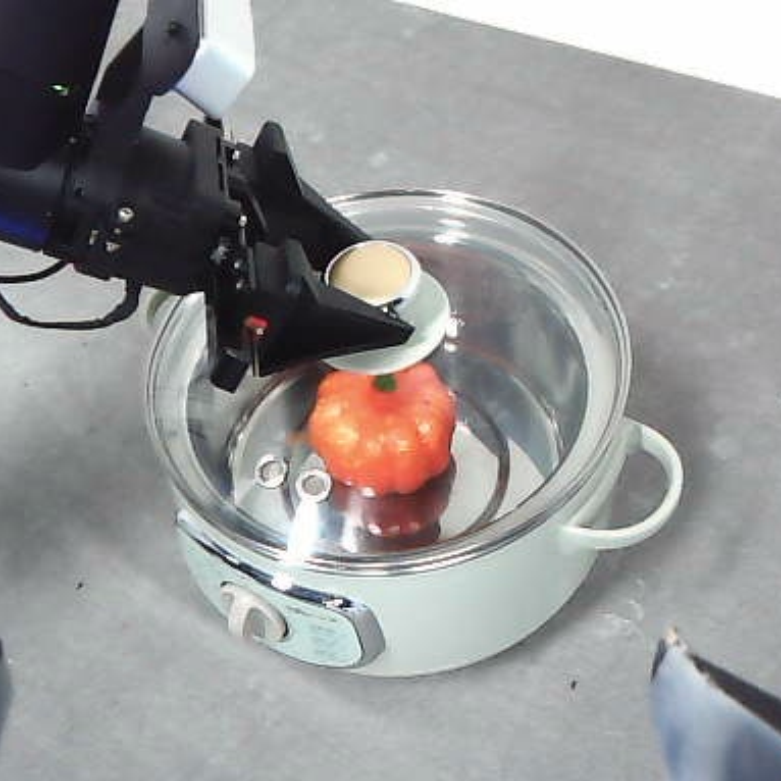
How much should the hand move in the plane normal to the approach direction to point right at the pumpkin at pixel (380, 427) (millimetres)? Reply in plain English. The alignment correction needed for the pumpkin at pixel (380, 427) in the gripper's frame is 25 mm to the right and 74 mm down.
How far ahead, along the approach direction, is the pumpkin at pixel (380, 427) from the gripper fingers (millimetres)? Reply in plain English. About 347 mm along the axis.
